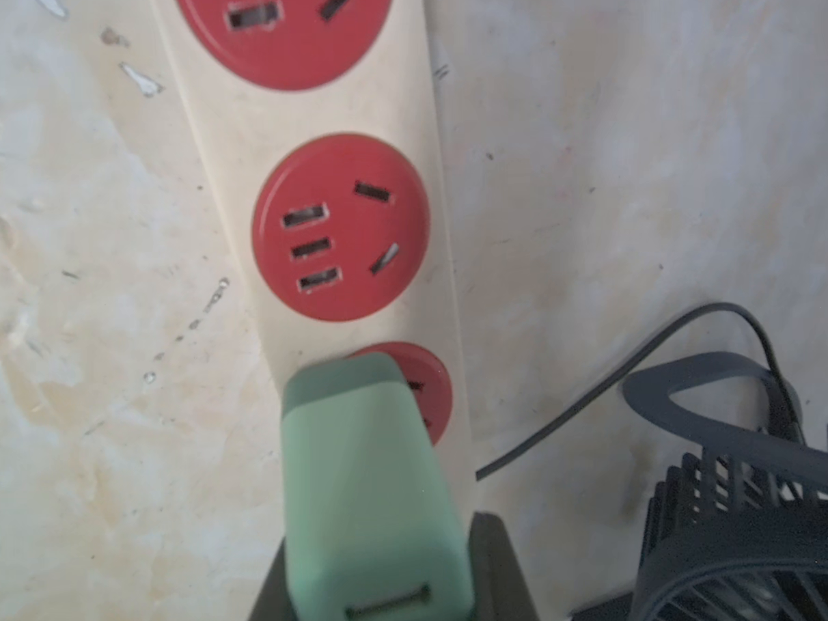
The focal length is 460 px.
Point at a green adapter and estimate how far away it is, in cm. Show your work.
Pixel: (367, 489)
Edges: (284, 513), (453, 503)
Apparent span = √((453 − 284)² + (513 − 503)²) = 169 px
Actual span ≈ 2.5 cm
Distance from the camera = focal length × actual span ÷ apparent span = 460 × 2.5 ÷ 169 = 6.8 cm
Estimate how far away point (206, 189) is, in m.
0.10
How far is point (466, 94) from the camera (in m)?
0.11
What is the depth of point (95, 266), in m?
0.10
